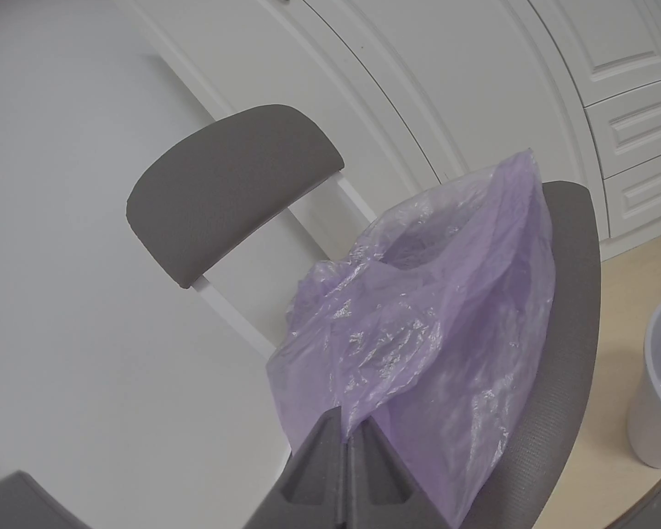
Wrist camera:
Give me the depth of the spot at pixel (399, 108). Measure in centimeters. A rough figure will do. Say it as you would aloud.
Forty-seven centimetres.
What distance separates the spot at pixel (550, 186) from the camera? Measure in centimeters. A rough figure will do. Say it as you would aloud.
Twenty-two centimetres.
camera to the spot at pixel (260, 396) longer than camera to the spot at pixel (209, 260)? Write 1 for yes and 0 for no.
1
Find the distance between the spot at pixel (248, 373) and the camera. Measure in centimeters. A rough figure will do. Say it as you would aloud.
Sixty-two centimetres.
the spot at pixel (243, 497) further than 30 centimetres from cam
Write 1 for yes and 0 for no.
1
